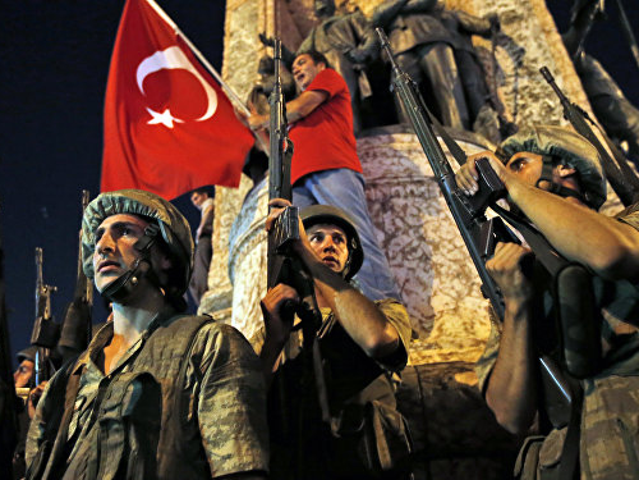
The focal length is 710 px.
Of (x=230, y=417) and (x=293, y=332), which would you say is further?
(x=293, y=332)

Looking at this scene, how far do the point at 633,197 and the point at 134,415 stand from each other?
2.81 meters

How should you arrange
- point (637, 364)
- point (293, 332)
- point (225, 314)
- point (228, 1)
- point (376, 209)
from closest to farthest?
point (637, 364) < point (293, 332) < point (376, 209) < point (225, 314) < point (228, 1)

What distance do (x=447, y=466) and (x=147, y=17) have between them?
5267 millimetres

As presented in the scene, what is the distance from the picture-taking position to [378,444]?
232cm

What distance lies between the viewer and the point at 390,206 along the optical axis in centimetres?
498

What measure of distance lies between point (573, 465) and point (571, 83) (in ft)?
19.7

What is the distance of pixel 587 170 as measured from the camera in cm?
228

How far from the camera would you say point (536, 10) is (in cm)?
785

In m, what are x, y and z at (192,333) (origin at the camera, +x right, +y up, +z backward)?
(-0.40, -0.29, -2.21)

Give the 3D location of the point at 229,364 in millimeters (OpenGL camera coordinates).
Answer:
(-265, -365, -2094)

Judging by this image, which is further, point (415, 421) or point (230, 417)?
point (415, 421)

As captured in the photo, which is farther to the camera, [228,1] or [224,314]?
[228,1]

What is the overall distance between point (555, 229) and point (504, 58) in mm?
6136

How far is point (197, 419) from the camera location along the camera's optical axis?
2.02 metres

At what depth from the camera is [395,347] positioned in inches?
93.1

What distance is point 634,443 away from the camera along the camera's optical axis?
5.62 ft

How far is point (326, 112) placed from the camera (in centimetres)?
484

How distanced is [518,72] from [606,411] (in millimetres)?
6112

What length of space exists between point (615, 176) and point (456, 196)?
69.2 inches

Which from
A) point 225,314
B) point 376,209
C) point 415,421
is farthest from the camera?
point 225,314

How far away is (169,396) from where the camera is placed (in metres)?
2.04

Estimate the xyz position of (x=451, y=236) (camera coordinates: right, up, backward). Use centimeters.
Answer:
(87, 3, -474)
